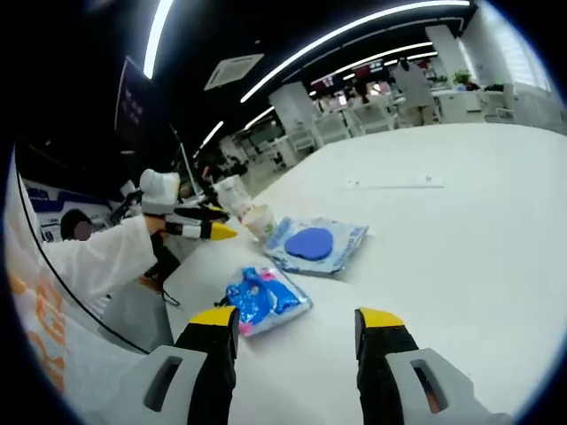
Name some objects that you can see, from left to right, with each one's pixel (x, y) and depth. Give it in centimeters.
1. clear plastic bag: [233, 197]; 43.5 cm
2. paper cup: [260, 220]; 40.0 cm
3. blue wet wipes package: [266, 298]; 25.5 cm
4. white office chair: [301, 138]; 373.5 cm
5. white office chair: [330, 127]; 282.7 cm
6. blue wet wipes package: [346, 237]; 31.1 cm
7. white office chair: [370, 118]; 221.1 cm

